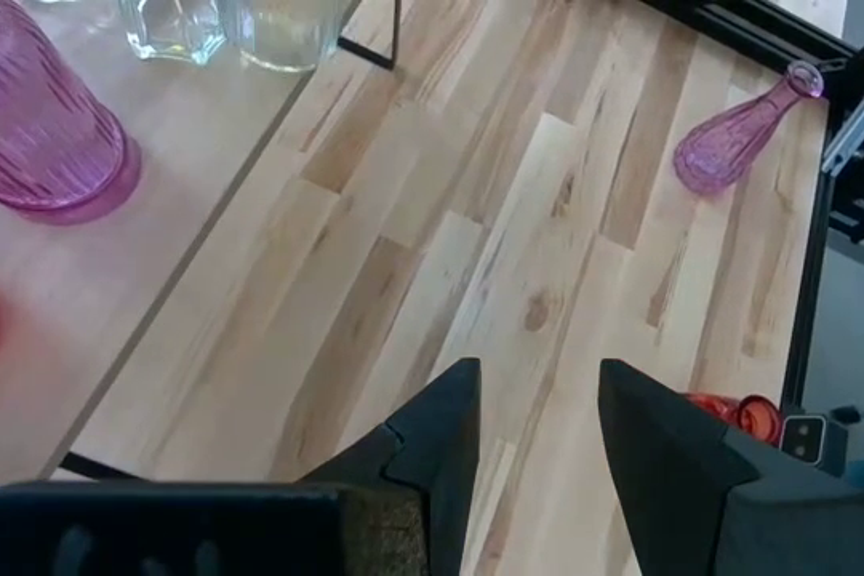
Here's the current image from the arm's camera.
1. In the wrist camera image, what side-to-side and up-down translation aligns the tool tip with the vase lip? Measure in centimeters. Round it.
right 23, up 8
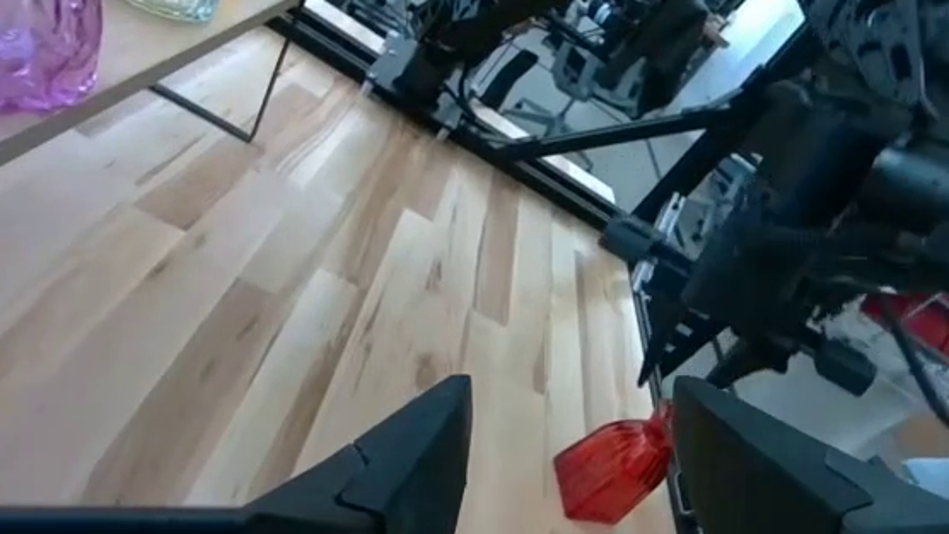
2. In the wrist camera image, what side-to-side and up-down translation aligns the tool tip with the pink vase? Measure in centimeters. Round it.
left 18, up 8
